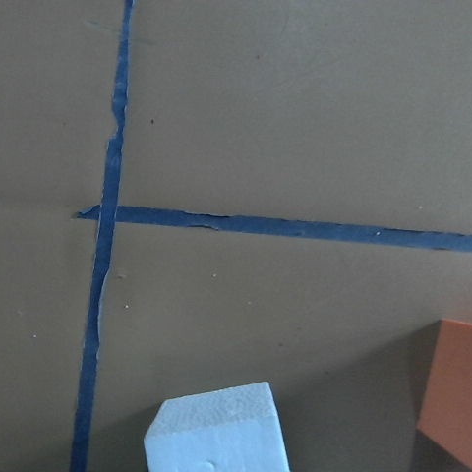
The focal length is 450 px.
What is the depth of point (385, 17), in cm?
26.5
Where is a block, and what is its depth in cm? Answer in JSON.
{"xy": [226, 430], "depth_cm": 19.9}
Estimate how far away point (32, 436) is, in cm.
26.2
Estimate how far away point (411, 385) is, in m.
0.24
